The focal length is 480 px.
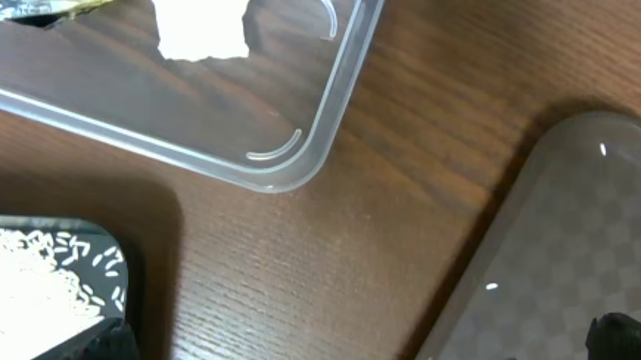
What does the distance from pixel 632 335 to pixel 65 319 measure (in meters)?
0.25

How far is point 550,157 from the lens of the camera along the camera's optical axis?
25.6 centimetres

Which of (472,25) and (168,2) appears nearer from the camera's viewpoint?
(168,2)

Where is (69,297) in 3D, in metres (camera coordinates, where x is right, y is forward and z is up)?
(-0.122, 0.247, -0.058)

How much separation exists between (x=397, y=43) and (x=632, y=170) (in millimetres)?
152

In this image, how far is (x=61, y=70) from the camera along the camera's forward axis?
0.856ft

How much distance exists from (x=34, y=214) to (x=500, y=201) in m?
0.24

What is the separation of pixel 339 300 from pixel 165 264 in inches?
3.61

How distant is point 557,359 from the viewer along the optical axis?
9.80 inches

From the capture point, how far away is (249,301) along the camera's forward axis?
254mm

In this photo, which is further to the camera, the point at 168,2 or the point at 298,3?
the point at 298,3

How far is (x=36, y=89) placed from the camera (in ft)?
0.85

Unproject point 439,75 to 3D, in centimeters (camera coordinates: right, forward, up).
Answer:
(6.7, 26.3, 5.8)

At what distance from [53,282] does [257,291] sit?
0.10 meters

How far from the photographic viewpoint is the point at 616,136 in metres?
0.26

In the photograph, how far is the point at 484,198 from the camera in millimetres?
258

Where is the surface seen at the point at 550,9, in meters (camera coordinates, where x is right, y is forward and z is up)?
(0.135, 0.267, 0.100)

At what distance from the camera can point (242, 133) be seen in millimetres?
259

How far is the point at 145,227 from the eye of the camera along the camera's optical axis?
0.840 feet

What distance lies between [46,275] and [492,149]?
24.0 centimetres
